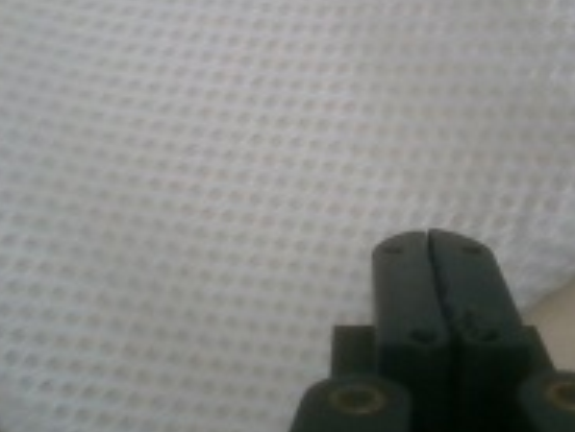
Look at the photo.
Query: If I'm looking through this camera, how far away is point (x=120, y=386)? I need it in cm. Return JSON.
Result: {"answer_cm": 13}
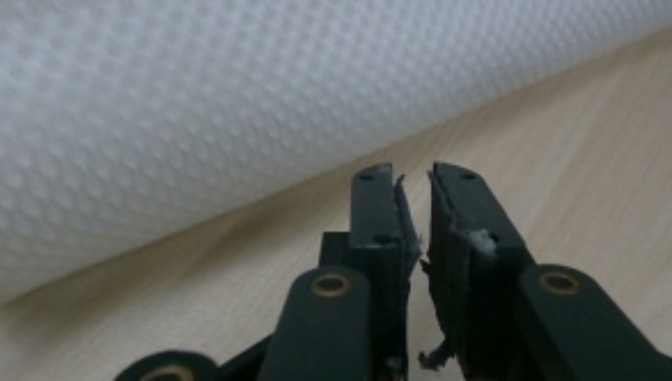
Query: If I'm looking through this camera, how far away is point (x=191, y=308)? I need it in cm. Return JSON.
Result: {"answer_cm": 13}
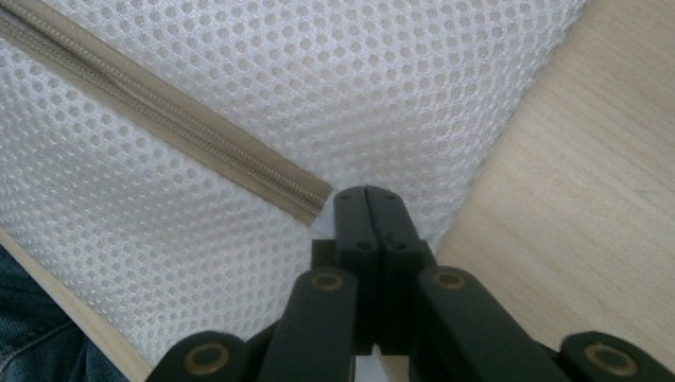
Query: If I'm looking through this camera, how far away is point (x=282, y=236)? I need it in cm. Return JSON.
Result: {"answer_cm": 11}
